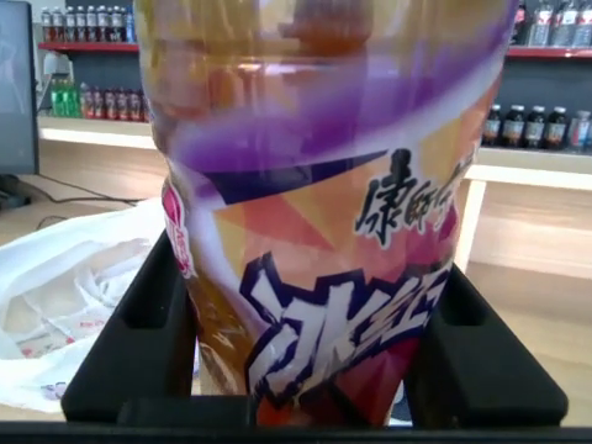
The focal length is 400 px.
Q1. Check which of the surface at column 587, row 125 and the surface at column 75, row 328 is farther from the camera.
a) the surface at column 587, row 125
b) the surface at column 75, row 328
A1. a)

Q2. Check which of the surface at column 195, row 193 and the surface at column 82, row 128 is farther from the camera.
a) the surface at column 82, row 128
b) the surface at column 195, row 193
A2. a)

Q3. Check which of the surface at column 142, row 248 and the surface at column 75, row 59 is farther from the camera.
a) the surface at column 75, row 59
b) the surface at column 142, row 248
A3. a)

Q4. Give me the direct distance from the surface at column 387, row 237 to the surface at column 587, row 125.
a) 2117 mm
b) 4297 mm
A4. a)

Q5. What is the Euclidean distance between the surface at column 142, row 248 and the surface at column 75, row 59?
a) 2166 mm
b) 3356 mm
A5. a)

